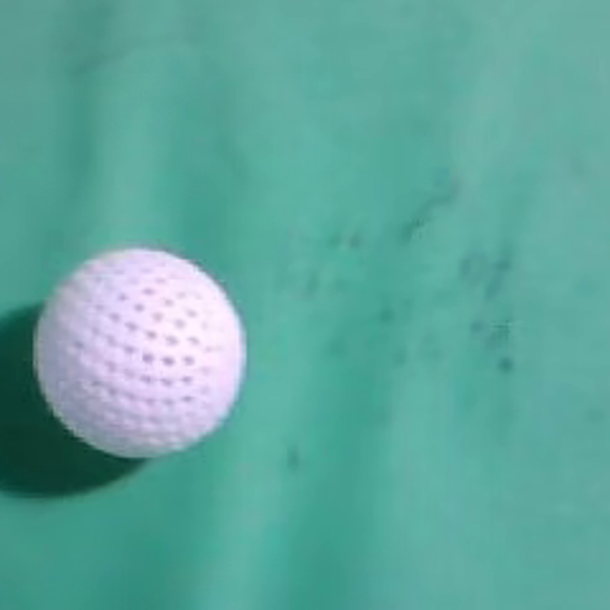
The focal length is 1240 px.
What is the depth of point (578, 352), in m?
0.272
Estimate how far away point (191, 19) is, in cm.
28.1
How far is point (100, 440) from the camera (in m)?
0.232
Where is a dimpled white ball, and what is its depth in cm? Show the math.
Pixel: (141, 336)
Edges: (66, 279), (215, 428)
Span in the image = sqrt((215 - 66)**2 + (428 - 279)**2) = 211 px
True span ~ 3.9 cm
Depth = focal length * true span / span in the image = 1240 * 3.9 / 211 = 22.9 cm
